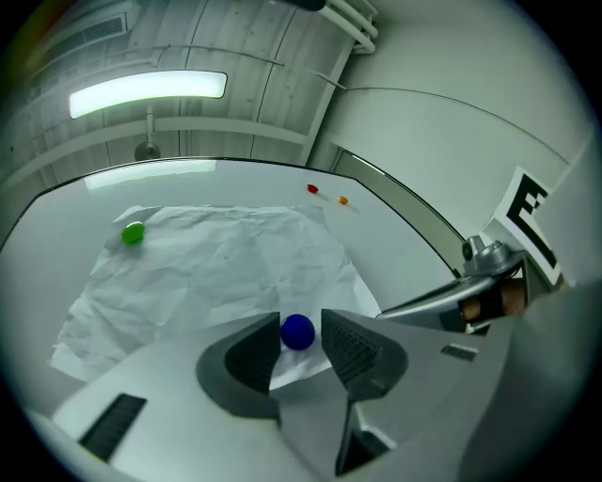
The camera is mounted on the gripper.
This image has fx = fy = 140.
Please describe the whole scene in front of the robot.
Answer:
A gripper reaches over a white tabletop with a crumpled sheet of white paper on it. Small, colourful objects are scattered around the surface. Behind the table are pale walls and a bright ceiling light, and a metal device with a black and white marker is on the right.
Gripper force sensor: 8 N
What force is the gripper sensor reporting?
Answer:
The gripper force sensor is reporting 8 N.
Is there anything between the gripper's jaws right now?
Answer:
Yes, a round blue object is between the tips of the jaws.
Can you tell how much farther the camera is from the red magnet @ (311, 189) than from point (351, 362)? (in cm) No need to be exact. Leave out the unit.
Answer:
26
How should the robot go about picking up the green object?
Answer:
Close the jaws gently around its sides, since it is smooth and rounded and could slip or roll away.
